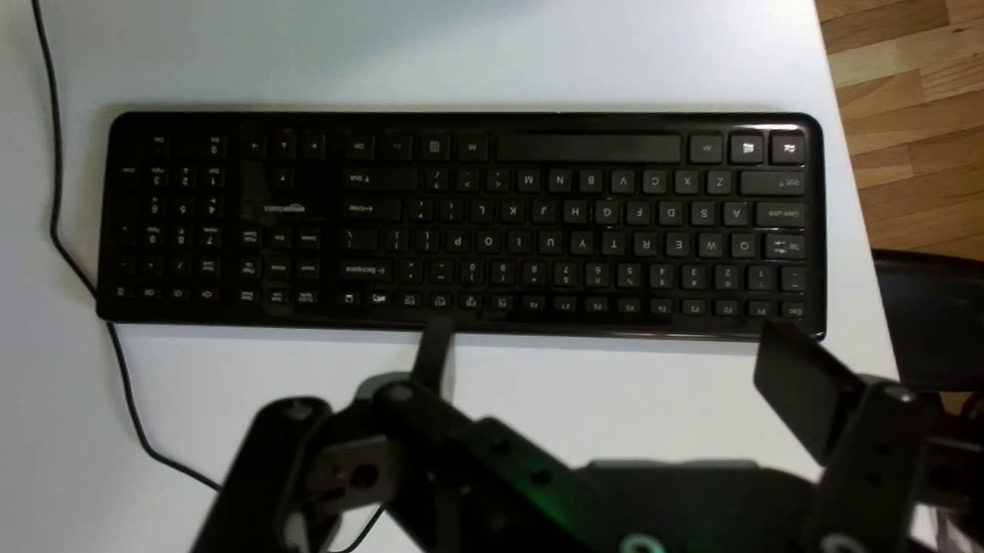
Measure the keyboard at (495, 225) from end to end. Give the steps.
True span ~ 44.7 cm
Opposite edges: (101, 225), (824, 226)
Span in the image = sqrt((824 - 101)**2 + (226 - 225)**2) = 723 px
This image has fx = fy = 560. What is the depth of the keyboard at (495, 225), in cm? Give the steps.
Distance = focal length * true span / span in the image = 560 * 44.7 / 723 = 34.6 cm
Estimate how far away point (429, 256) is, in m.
0.348
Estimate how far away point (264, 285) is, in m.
0.354
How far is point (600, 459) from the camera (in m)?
0.360
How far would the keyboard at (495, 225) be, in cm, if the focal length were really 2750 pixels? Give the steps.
Distance = focal length * true span / span in the image = 2750 * 44.7 / 723 = 170.0 cm
